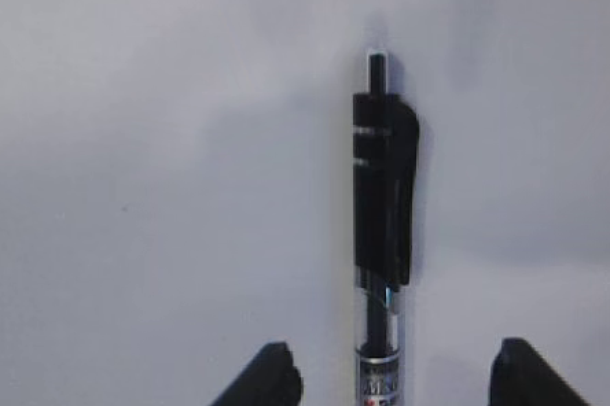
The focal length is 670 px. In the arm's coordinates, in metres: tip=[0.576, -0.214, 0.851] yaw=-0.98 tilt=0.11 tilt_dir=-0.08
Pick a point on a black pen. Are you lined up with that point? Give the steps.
Black pen: at (386, 125)
Where the gripper would land: (373, 255)
Offset right in the image ≈ 0.004 m
Offset up in the image ≈ 0.032 m
Image right, in the arm's axes = (cos(yaw), sin(yaw)) = (cos(-0.98), sin(-0.98)) = (0.557, -0.830)
Image up, in the arm's axes = (-sin(yaw), cos(yaw)) = (0.830, 0.557)
Move = offset right × image right + offset up × image up = 0.004 × (0.557, -0.830) + 0.032 × (0.830, 0.557) = (0.029, 0.015) m
Target = tip + move = (0.576, -0.214) + (0.029, 0.015) = (0.605, -0.199) m
Length of the move = √(0.029² + 0.015²) = 0.033 m
Lined up (within 0.02 m)? 0.033 ≥ 0.02, so no
